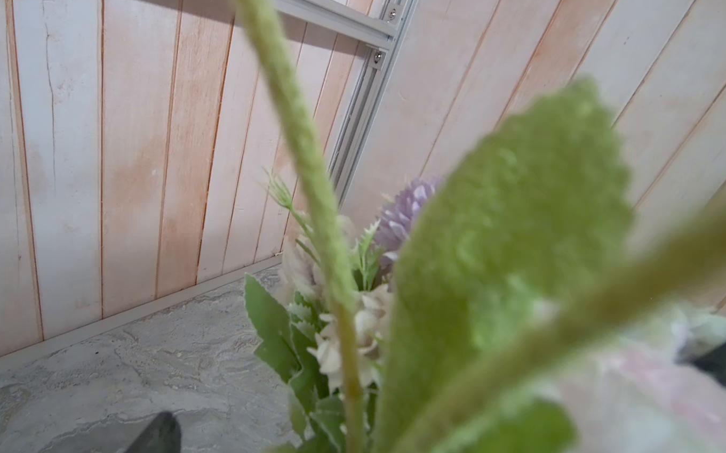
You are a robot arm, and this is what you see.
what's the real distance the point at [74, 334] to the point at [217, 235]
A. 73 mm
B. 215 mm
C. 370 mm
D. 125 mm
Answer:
B.
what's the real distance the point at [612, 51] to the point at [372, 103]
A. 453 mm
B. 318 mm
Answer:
B.
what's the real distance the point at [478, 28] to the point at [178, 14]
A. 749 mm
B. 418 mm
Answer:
B.
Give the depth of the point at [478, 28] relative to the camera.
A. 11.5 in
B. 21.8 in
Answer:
B.
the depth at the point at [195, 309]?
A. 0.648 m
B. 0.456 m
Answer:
B.
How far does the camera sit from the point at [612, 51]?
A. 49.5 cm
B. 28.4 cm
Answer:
A.
